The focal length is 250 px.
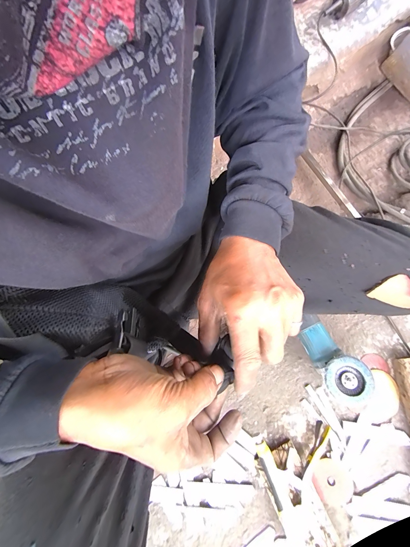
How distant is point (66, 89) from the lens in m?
0.132

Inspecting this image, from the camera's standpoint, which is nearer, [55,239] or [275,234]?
[55,239]

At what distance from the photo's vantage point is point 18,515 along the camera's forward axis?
20.6 cm

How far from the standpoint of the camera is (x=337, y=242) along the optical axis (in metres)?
0.332

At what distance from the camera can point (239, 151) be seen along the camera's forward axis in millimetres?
269

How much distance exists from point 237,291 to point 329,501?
600mm

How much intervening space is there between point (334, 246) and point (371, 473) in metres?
0.532

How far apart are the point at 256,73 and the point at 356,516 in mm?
781

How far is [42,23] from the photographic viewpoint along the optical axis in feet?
0.343

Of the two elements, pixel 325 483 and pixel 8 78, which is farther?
pixel 325 483

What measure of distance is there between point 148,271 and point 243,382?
19.5 cm

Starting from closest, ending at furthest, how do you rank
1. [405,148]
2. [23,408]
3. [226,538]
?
[23,408] → [226,538] → [405,148]

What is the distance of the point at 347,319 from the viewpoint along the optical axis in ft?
2.055

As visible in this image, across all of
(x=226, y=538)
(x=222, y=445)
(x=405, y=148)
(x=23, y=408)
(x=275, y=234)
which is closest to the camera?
(x=23, y=408)

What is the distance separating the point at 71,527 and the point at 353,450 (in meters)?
0.569

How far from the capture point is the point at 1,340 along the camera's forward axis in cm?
20.6

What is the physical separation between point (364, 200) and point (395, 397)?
1.780 feet

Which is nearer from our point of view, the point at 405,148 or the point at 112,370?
the point at 112,370

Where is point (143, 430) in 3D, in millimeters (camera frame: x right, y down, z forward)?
(-39, 99, 158)

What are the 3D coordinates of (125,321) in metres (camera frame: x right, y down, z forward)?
(-0.080, 0.048, 0.252)

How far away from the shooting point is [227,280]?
215 mm

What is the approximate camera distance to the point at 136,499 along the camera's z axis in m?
0.254

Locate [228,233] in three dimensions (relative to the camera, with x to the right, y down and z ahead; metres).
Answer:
(0.023, -0.039, 0.247)
